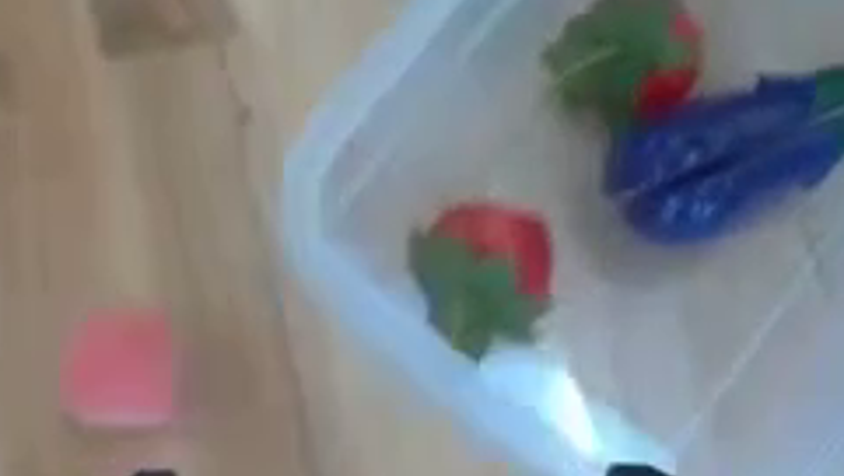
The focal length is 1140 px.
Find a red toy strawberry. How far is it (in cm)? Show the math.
Location: (481, 257)
Opposite edges: (418, 281), (551, 281)
Size in the image = 551 - 418 = 133 px
Physical size: about 3.2 cm
Distance = focal length * physical size / size in the image = 1140 * 3.2 / 133 = 27.4 cm
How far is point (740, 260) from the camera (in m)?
0.291
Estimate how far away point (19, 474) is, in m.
0.280
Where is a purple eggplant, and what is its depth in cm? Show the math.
Location: (698, 169)
Opposite edges: (727, 100), (769, 204)
Size in the image = sqrt((769 - 727)^2 + (204 - 100)^2) = 112 px
Physical size: about 2.7 cm
Distance = focal length * physical size / size in the image = 1140 * 2.7 / 112 = 27.5 cm
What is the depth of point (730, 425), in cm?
28.0
